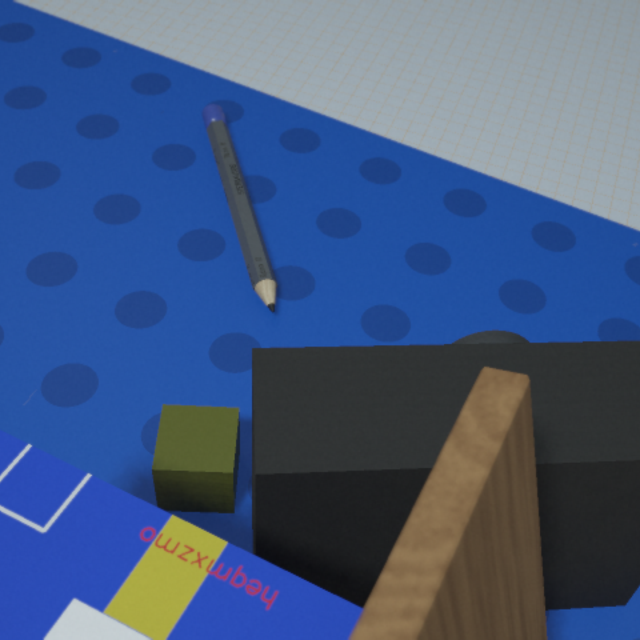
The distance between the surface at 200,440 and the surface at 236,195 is 13.0 cm.
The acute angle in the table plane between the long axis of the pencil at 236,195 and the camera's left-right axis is 75 deg.
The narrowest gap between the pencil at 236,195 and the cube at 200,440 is 5.8 cm.
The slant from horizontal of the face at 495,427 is 16 deg.
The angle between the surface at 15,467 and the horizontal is 0 deg.
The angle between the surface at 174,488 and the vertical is 0 deg.
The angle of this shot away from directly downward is 42 deg.
